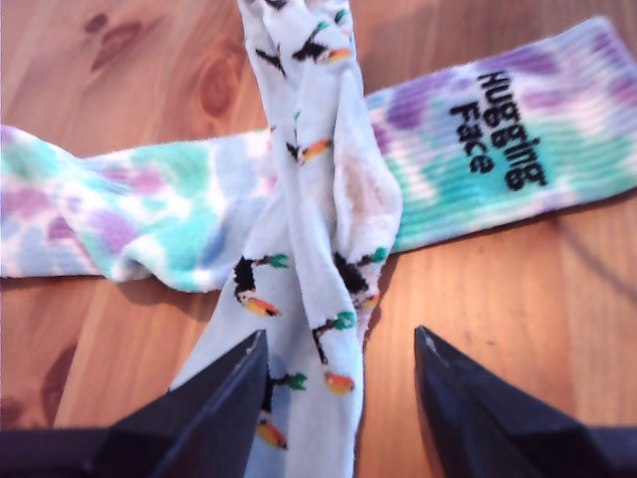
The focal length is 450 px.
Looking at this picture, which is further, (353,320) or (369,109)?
(369,109)

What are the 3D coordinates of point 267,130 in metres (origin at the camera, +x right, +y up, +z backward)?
(-0.026, 0.051, -0.202)

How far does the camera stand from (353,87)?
0.551ft

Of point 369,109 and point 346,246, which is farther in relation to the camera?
point 369,109

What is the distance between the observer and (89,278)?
19.8 cm

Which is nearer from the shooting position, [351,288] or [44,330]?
[351,288]

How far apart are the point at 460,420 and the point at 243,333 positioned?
7.8 cm

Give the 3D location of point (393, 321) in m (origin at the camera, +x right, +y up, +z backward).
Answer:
(0.025, -0.028, -0.162)

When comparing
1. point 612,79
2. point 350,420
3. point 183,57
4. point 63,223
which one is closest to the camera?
point 350,420

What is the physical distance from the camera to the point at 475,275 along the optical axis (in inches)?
6.40

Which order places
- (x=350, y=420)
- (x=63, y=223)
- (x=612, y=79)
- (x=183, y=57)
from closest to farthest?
(x=350, y=420), (x=612, y=79), (x=63, y=223), (x=183, y=57)

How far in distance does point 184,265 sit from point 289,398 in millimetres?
60

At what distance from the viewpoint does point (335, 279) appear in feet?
0.472

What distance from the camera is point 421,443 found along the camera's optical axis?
145mm

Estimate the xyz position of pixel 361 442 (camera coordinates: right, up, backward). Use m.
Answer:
(0.012, -0.065, -0.149)

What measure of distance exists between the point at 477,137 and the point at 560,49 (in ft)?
0.158

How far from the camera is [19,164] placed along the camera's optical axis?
0.193m

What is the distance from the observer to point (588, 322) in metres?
0.149

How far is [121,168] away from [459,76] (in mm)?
151

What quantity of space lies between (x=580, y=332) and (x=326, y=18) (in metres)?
0.149

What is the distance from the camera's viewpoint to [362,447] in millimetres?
149

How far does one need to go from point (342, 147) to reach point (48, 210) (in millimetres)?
129

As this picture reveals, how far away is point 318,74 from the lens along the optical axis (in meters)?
0.172
